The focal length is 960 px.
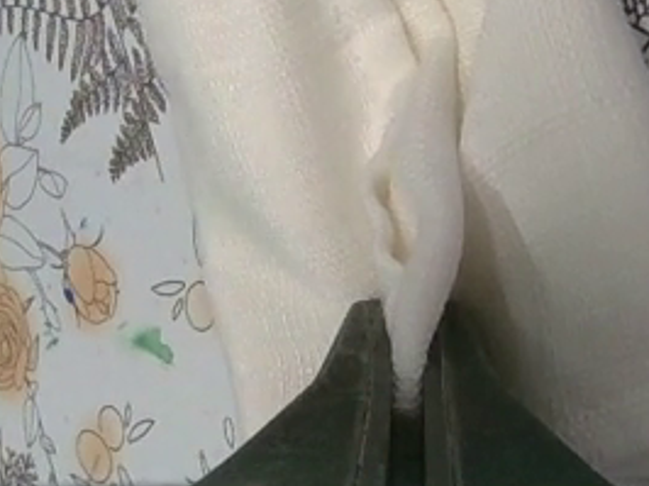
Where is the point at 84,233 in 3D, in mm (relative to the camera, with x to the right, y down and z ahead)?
(-53, -2, 219)

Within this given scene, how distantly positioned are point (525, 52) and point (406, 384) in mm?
54

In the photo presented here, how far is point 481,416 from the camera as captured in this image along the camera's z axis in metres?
0.10

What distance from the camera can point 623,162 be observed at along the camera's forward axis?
0.13 metres

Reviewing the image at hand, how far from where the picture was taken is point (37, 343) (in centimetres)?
23.4

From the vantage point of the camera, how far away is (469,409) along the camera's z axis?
9.8 cm

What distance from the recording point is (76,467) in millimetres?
228

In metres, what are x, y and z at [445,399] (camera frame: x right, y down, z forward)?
(0.013, 0.016, 0.101)

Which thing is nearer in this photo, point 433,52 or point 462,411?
point 462,411

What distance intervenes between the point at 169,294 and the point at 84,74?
53 mm

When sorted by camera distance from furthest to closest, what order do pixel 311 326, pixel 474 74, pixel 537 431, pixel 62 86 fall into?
pixel 62 86
pixel 311 326
pixel 474 74
pixel 537 431

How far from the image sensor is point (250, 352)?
0.17 metres

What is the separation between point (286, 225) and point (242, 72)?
27mm

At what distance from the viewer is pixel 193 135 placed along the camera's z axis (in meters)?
0.17

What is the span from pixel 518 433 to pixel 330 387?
0.02m

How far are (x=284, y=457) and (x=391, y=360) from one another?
1.20 inches

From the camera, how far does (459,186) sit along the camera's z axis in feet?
0.46

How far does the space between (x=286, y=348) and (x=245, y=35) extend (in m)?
0.05

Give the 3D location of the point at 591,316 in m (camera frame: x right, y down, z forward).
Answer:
(0.037, 0.010, 0.132)

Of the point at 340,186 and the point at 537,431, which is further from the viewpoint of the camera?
the point at 340,186

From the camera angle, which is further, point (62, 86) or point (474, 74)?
point (62, 86)

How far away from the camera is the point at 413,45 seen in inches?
5.86

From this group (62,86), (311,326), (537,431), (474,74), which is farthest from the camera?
(62,86)
